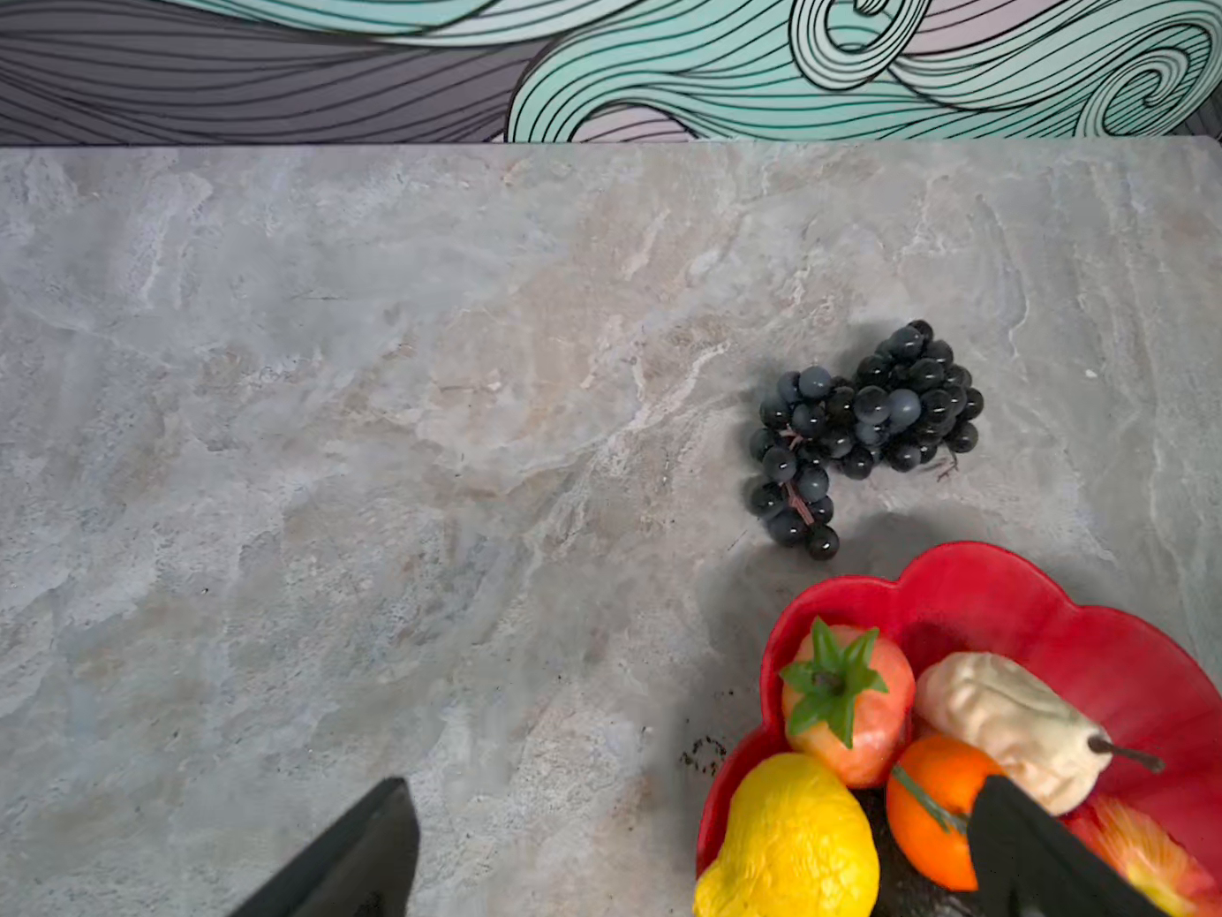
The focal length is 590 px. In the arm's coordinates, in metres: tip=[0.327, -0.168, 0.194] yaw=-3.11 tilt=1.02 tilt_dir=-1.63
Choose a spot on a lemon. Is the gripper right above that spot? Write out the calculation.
Lemon: pixel (789, 884)
Where the gripper would land: (631, 824)
Error right in the picture ≈ 0.047 m
Error up in the picture ≈ -0.018 m
Picture right, in the arm's axes = (cos(yaw), sin(yaw)) = (cos(-3.11), sin(-3.11)) = (-1.000, -0.032)
Picture up, in the arm's axes = (-sin(yaw), cos(yaw)) = (0.032, -1.000)
Move = error right × picture right + error up × picture up = 0.047 × (-1.000, -0.032) + (-0.018) × (0.032, -1.000) = (-0.048, 0.016) m
Goal = tip + move = (0.327, -0.168) + (-0.048, 0.016) = (0.279, -0.152) m
Distance to move = √((-0.048)² + 0.016²) = 0.051 m
Lined up (within 0.02 m)? 0.051 ≥ 0.02, so no
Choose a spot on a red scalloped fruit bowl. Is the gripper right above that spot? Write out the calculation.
Red scalloped fruit bowl: pixel (972, 597)
Where the gripper would land: (631, 824)
Error right in the picture ≈ 0.160 m
Error up in the picture ≈ 0.089 m
Picture right, in the arm's axes = (cos(yaw), sin(yaw)) = (cos(-3.11), sin(-3.11)) = (-1.000, -0.032)
Picture up, in the arm's axes = (-sin(yaw), cos(yaw)) = (0.032, -1.000)
Move = error right × picture right + error up × picture up = 0.160 × (-1.000, -0.032) + 0.089 × (0.032, -1.000) = (-0.157, -0.094) m
Goal = tip + move = (0.327, -0.168) + (-0.157, -0.094) = (0.170, -0.262) m
Distance to move = √((-0.157)² + (-0.094)²) = 0.183 m
Lined up (within 0.02 m)? 0.183 ≥ 0.02, so no
